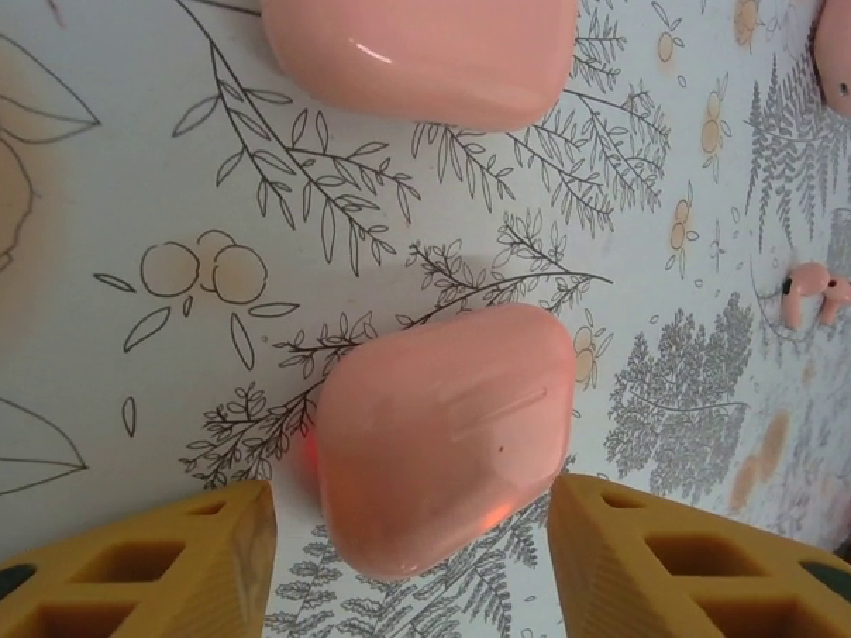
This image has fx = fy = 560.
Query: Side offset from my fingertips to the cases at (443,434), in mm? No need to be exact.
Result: 5 mm to the right
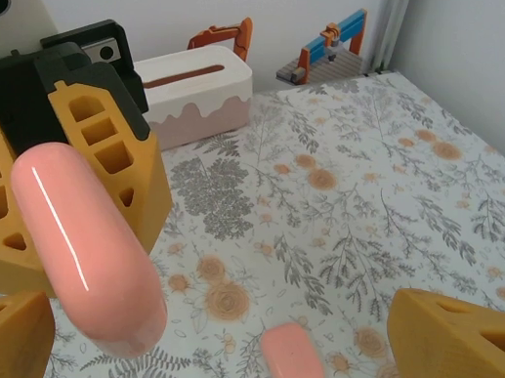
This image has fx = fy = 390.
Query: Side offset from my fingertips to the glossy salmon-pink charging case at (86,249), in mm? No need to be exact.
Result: 30 mm to the left
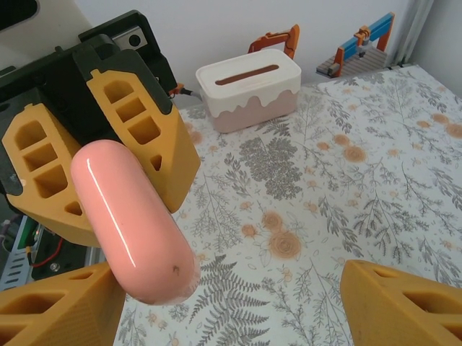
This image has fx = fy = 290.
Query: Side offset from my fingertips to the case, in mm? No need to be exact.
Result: 28 mm to the left
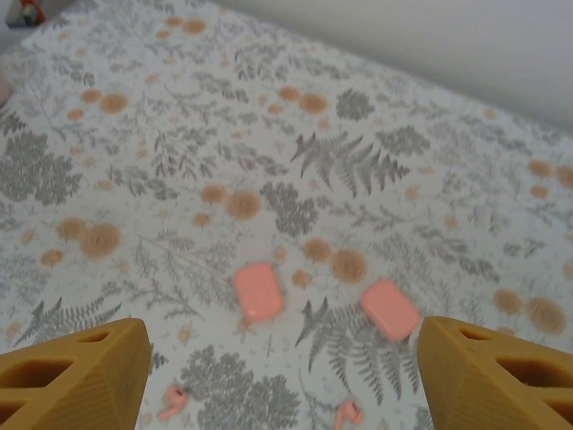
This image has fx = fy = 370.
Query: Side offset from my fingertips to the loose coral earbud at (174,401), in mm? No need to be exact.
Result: 104 mm to the left
